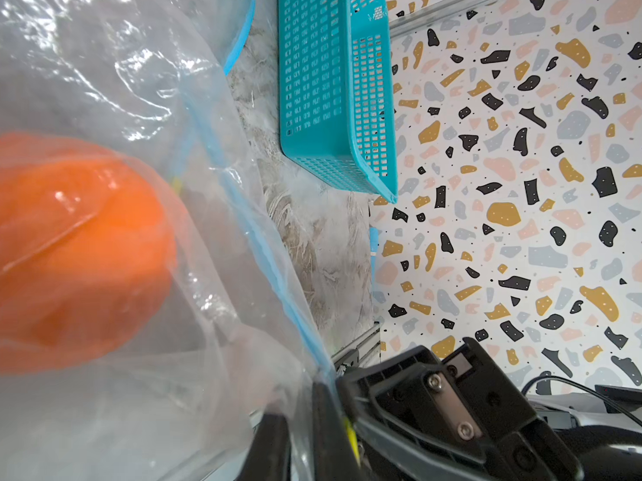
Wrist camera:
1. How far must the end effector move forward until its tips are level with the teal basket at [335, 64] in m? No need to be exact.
0.29 metres
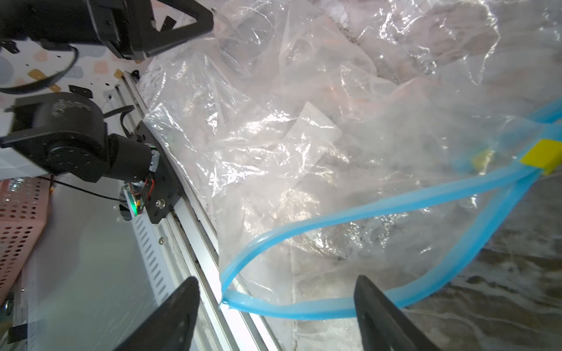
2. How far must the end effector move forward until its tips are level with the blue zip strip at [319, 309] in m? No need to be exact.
0.04 metres
